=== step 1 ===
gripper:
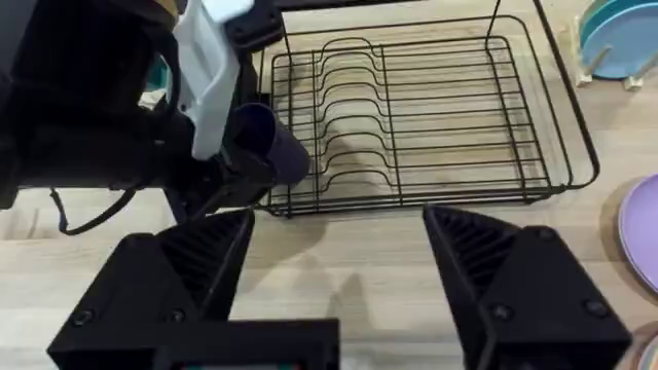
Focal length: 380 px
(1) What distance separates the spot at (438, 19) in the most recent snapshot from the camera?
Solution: about 62.1 centimetres
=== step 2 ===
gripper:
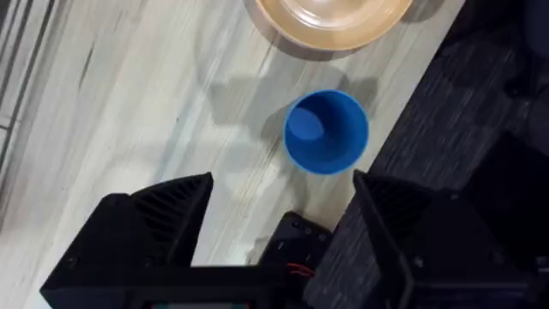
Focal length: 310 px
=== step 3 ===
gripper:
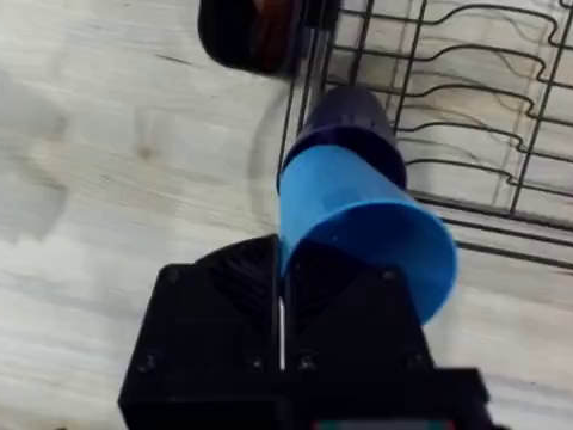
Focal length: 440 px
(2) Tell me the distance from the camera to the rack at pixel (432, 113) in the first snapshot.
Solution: about 55.1 centimetres
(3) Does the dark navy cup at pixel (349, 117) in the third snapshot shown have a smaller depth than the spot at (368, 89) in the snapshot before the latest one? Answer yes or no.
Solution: yes
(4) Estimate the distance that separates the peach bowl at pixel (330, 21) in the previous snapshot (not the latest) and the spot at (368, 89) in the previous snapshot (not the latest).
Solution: about 8.9 centimetres
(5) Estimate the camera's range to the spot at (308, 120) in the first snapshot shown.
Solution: about 56.1 centimetres
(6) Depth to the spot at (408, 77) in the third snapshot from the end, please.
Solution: about 57.9 centimetres
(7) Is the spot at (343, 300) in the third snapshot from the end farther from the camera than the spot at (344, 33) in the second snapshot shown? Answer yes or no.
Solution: yes
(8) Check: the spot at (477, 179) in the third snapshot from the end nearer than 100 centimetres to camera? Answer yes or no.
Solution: yes
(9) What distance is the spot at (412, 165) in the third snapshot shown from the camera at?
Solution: about 37.6 centimetres
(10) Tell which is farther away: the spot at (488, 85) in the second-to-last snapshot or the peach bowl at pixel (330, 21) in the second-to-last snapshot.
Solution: the spot at (488, 85) in the second-to-last snapshot
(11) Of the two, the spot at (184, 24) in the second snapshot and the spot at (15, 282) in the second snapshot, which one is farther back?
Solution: the spot at (15, 282) in the second snapshot
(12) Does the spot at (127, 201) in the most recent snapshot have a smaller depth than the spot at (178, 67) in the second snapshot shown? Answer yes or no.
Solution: no
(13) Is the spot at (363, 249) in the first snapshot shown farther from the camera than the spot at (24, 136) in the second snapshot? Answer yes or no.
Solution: yes
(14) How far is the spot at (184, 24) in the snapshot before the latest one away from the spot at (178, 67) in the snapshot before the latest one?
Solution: about 4.5 centimetres
